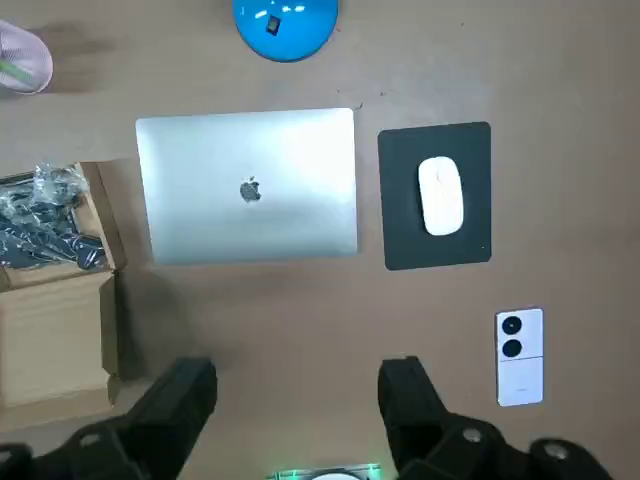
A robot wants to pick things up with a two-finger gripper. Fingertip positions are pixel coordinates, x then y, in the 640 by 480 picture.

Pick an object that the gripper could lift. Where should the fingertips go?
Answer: [[412, 200], [464, 191]]

